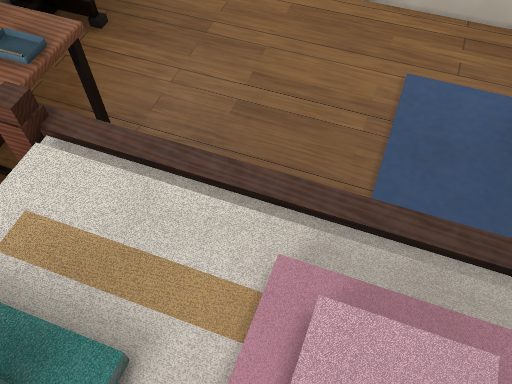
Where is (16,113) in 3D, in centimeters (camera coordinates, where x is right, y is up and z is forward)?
(-76.5, 25.1, 150.9)

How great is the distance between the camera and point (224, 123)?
2703 millimetres

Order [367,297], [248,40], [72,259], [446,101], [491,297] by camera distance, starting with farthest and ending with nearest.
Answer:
[248,40] → [446,101] → [72,259] → [491,297] → [367,297]

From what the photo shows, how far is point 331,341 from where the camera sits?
95.3 cm

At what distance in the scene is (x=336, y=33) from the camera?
316.8 cm

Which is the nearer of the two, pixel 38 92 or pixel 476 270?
pixel 476 270

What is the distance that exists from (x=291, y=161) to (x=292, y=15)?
4.292 ft

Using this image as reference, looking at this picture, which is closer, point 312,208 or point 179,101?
point 312,208

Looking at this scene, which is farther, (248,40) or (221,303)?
(248,40)

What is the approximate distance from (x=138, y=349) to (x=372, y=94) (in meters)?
2.174

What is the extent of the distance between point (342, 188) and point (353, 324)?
4.930ft

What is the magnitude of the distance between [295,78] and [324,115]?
353 mm

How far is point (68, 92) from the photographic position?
2870 millimetres

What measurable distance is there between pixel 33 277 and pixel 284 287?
0.668 metres

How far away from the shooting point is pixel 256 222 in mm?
1342

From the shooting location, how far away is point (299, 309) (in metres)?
1.108

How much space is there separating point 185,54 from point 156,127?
651 millimetres

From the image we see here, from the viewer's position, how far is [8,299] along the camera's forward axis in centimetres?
121.7

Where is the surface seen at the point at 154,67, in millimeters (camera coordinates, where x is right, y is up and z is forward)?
(-643, 788, 2993)

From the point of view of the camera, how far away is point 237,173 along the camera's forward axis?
4.863 feet

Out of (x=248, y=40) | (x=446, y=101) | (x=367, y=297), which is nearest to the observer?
(x=367, y=297)

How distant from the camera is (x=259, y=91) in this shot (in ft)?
9.358

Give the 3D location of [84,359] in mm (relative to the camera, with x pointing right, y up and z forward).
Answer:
(-387, -378, 1067)
